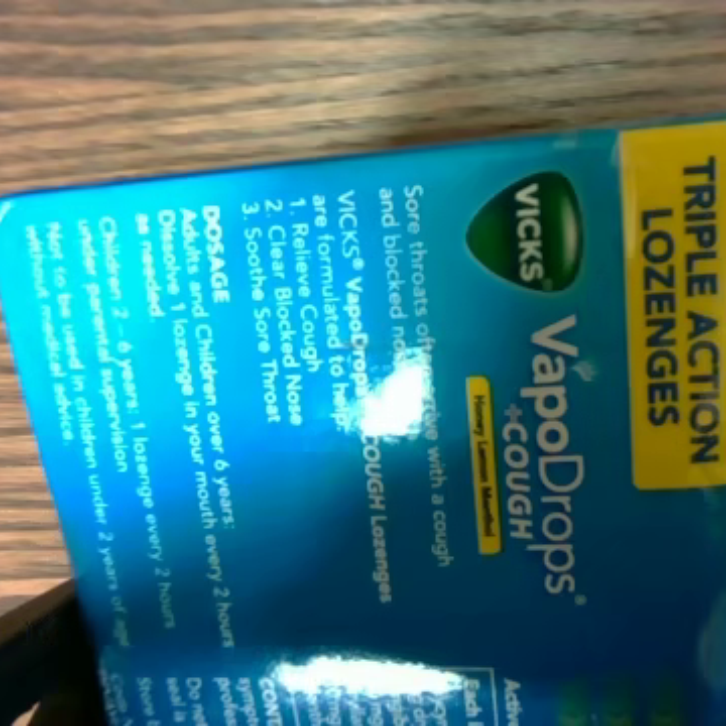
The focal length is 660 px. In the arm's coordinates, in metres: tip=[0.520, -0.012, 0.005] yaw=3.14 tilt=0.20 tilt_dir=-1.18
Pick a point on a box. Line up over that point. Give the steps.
Box: at (390, 361)
Going straight down, the gripper lands at: (438, 600)
Error right in the image: about -0.003 m
Error up in the image: about 0.040 m
Image right, in the arm's axes = (cos(yaw), sin(yaw)) = (cos(3.14), sin(3.14)) = (-1.000, 0.002)
Image up, in the arm's axes = (-sin(yaw), cos(yaw)) = (-0.002, -1.000)
Move = error right * image right + error up * image up = -0.003 * (-1.000, 0.002) + 0.040 * (-0.002, -1.000) = (0.003, -0.040) m
Target = tip + move = (0.520, -0.012) + (0.003, -0.040) = (0.523, -0.052) m
Distance to move = sqrt(0.003^2 + (-0.040)^2) = 0.040 m
Lined up already (within 0.02 m)? 0.040 >= 0.02, so no
